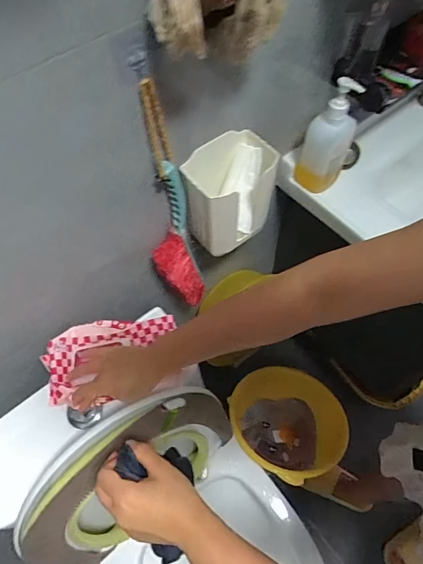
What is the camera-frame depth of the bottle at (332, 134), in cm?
69.5
